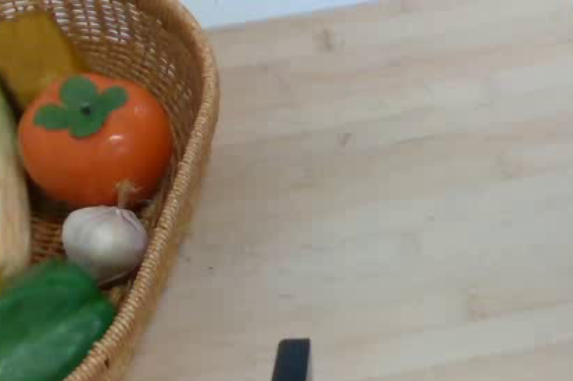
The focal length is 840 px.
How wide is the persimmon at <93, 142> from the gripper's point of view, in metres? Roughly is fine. 0.09 m
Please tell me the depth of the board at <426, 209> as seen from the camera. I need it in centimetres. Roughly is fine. 55 cm
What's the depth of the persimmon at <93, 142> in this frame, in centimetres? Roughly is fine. 50 cm
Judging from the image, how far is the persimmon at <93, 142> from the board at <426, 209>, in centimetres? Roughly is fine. 21 cm
